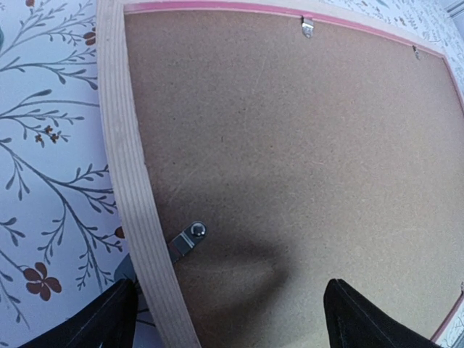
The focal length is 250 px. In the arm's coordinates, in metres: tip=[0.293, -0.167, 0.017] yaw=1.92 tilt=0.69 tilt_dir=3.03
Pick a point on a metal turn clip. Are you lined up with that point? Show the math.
Metal turn clip: at (187, 239)
Spot straight below the gripper: (220, 286)
Error right in the picture ≈ -0.015 m
Error up in the picture ≈ 0.024 m
Picture right, in the arm's axes = (cos(yaw), sin(yaw)) = (cos(1.92), sin(1.92)) = (-0.342, 0.940)
Picture up, in the arm's axes = (-sin(yaw), cos(yaw)) = (-0.940, -0.342)
Move = error right * picture right + error up * picture up = -0.015 * (-0.342, 0.940) + 0.024 * (-0.940, -0.342) = (-0.017, -0.022) m
Goal = tip + move = (0.293, -0.167) + (-0.017, -0.022) = (0.276, -0.189) m
Distance to move = sqrt((-0.017)^2 + (-0.022)^2) = 0.028 m
Lined up (within 0.02 m)? 0.028 >= 0.02, so no
